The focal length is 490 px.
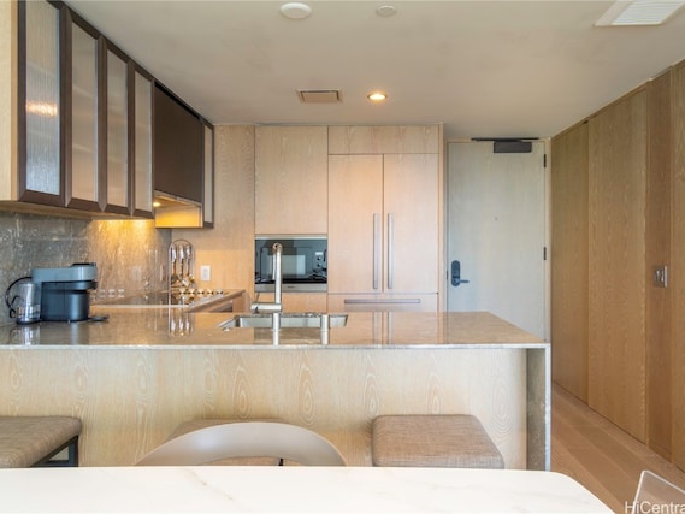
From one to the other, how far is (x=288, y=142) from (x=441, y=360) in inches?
102

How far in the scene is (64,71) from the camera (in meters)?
2.00

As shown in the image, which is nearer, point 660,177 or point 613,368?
point 660,177

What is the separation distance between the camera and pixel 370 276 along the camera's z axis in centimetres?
397

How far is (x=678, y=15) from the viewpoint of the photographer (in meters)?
2.12

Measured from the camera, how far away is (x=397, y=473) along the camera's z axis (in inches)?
33.0

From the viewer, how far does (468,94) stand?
10.5ft

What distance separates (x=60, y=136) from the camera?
1.97 m

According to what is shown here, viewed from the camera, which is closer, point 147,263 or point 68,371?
point 68,371

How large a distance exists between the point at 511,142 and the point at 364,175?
62.1 inches

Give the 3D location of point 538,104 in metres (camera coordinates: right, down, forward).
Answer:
(1.39, -1.08, 3.45)

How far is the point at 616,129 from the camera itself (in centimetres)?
335

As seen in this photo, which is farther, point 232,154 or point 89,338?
point 232,154

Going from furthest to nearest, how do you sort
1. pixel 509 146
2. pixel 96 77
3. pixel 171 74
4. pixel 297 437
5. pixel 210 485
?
1. pixel 509 146
2. pixel 171 74
3. pixel 96 77
4. pixel 297 437
5. pixel 210 485

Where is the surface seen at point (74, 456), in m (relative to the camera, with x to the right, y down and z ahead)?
(-1.00, 0.74, 1.80)

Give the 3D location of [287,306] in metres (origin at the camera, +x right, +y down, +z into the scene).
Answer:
(-0.46, 0.41, 3.99)

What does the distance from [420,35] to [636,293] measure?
2152mm

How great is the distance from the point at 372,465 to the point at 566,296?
320cm

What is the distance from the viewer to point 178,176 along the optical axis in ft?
10.6

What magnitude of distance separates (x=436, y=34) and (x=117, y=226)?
228cm

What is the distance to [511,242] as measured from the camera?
465cm

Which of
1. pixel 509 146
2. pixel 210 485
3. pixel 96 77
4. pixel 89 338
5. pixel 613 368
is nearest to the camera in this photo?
pixel 210 485

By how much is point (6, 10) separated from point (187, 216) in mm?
2051
